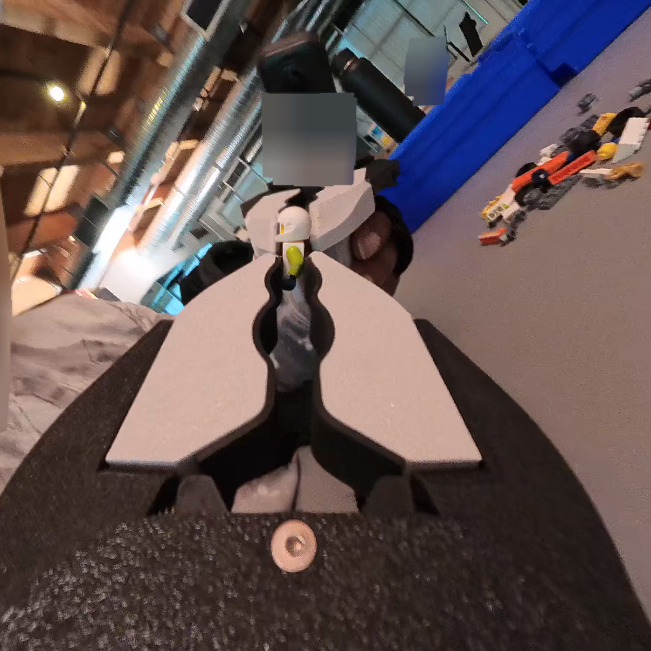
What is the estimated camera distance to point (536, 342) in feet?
0.72

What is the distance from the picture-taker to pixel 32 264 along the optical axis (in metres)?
4.50

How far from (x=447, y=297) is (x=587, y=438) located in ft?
0.65

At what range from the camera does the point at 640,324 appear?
0.581 feet

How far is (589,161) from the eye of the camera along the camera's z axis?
0.982 feet

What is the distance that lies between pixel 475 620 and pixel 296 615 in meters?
0.02

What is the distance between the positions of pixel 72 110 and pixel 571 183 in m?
4.67

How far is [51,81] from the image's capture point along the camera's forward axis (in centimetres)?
292.8

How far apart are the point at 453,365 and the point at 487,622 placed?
4.6 centimetres

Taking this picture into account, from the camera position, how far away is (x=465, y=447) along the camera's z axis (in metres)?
0.07

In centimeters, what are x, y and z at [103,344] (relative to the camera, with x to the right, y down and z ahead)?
(-22.0, 1.6, 35.5)

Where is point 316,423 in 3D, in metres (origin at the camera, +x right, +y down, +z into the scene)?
(-0.002, 0.018, 0.077)

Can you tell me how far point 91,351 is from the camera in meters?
0.34

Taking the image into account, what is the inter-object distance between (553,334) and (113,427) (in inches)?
8.53

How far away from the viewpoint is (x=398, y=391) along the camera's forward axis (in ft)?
0.26

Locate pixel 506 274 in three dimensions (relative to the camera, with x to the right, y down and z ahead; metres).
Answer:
(0.134, -0.042, 0.293)

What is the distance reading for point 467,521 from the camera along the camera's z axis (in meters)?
0.06
